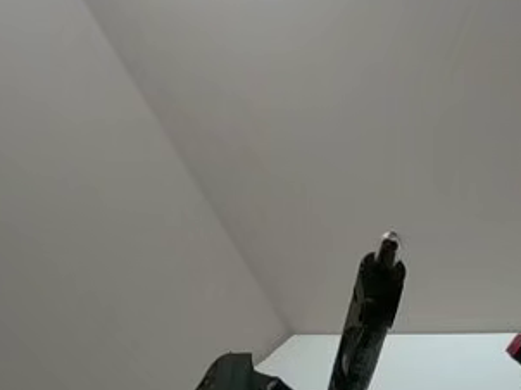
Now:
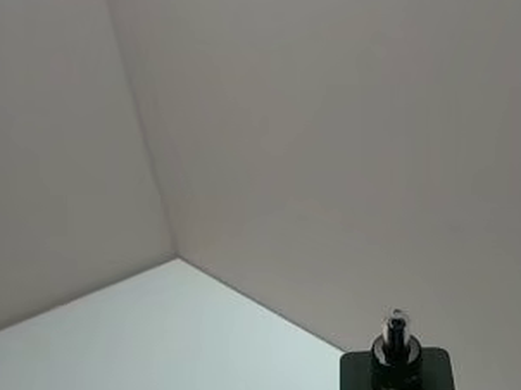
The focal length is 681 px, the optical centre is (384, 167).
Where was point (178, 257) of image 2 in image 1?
[293, 334]
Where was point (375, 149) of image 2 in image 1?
[435, 144]
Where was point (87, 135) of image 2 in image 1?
[195, 251]
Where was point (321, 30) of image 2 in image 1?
[364, 74]
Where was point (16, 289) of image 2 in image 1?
out of view
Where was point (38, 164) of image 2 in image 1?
[166, 285]
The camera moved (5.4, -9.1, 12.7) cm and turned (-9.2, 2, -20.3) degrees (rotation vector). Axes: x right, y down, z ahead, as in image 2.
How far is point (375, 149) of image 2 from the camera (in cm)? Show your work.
Match in image 1: (435, 144)
Lens distortion: small
With the camera's turn undone = (435, 144) rotated by (9.2, -2, 20.3) degrees = (436, 51)
Shift in y = 51 - 149 = -98 px
Pixels from centre = 51 - 167 = -116 px
Depth = (focal length * move down - pixels from centre * move ahead) / shift = (681 * (-9.1) - (-116) * 12.7) / (-98) = (-6197.1 - (-1473.2)) / (-98) = -4723.9 / (-98) = 48.2 cm
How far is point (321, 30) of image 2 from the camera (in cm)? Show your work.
Match in image 1: (364, 74)
Lens distortion: small
With the camera's turn undone = (364, 74) rotated by (9.2, -2, 20.3) degrees = (394, -44)
Shift in y = -44 - 30 = -74 px
Pixels from centre = -44 - 167 = -211 px
Depth = (focal length * move down - pixels from centre * move ahead) / shift = (681 * (-9.1) - (-211) * 12.7) / (-74) = (-6197.1 - (-2679.7)) / (-74) = -3517.4 / (-74) = 47.5 cm
